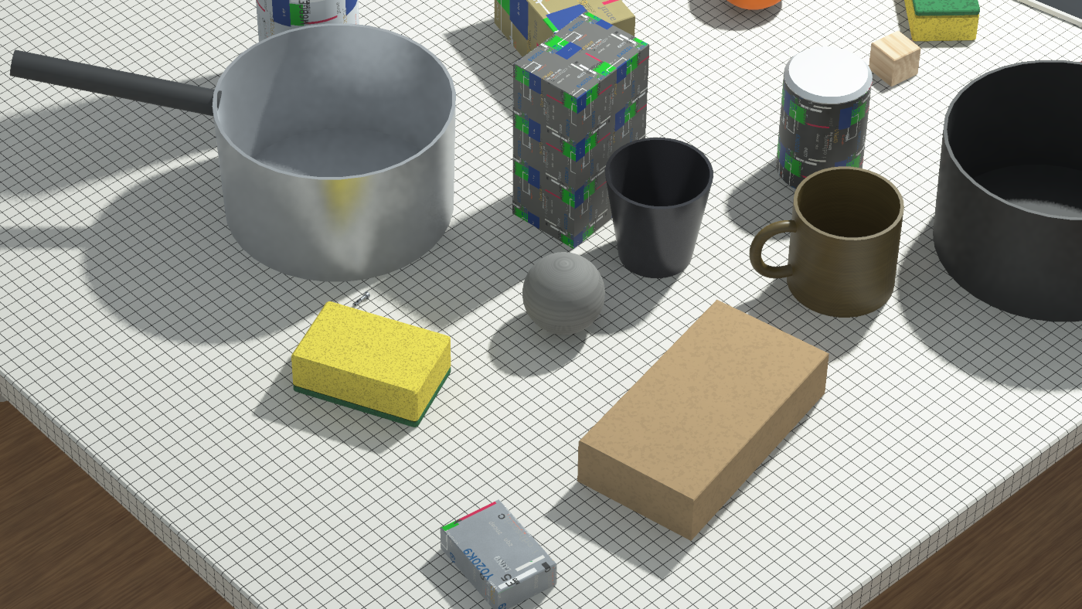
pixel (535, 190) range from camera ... 8.2 ft.
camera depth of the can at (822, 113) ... 8.2 ft.
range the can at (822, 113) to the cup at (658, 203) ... 0.5 ft.
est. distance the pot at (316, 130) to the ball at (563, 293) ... 1.1 ft.
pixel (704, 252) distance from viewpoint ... 8.2 ft.
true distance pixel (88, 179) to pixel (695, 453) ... 2.0 ft.
